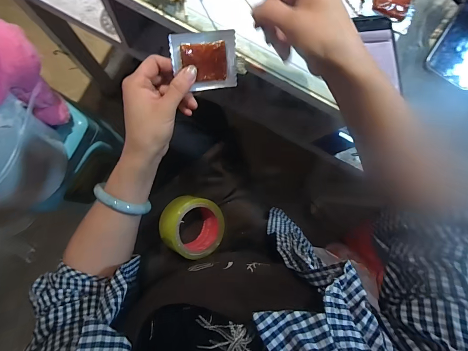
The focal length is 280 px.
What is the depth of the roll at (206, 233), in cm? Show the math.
Edge pixels: (158, 227), (225, 228)
Actual size ≈ 11.6 cm
Apparent size = sqrt((225 - 158)^2 + (228 - 227)^2) = 67 px
Distance from the camera = focal length * actual size / apparent size = 280 * 11.6 / 67 = 48.5 cm
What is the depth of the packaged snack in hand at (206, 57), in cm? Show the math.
Edge pixels: (170, 57), (236, 57)
Actual size ≈ 7.3 cm
Apparent size = 236 - 170 = 66 px
Distance from the camera = focal length * actual size / apparent size = 280 * 7.3 / 66 = 31.0 cm
